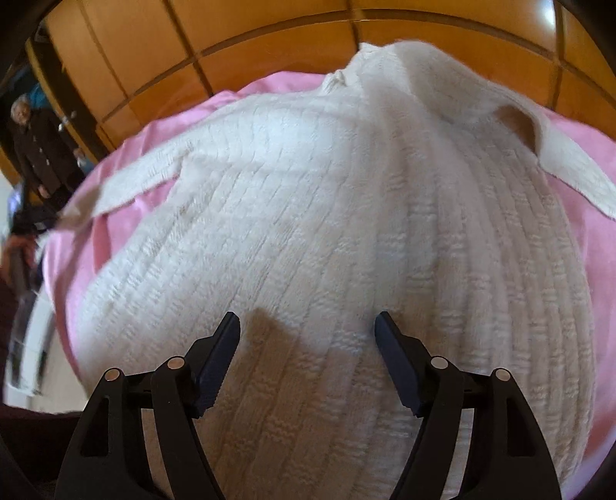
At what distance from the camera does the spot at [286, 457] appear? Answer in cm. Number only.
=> 8.2
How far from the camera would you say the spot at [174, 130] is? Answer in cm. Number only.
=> 42.0
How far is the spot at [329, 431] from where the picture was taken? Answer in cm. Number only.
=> 8.7
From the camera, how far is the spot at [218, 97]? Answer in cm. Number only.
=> 43.7
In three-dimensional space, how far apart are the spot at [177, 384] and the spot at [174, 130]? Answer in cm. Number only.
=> 55.0
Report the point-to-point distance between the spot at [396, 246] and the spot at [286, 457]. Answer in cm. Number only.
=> 12.4
